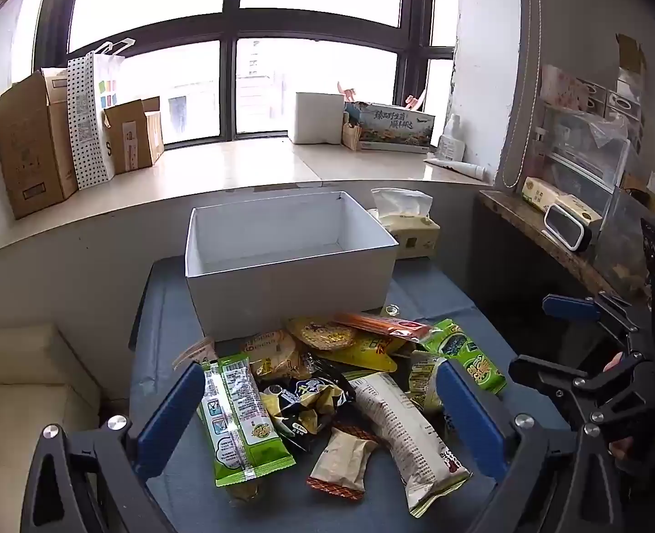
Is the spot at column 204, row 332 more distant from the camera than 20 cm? yes
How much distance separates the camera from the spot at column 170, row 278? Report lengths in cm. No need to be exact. 47 cm
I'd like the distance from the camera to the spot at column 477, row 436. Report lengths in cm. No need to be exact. 7 cm
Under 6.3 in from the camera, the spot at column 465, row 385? yes
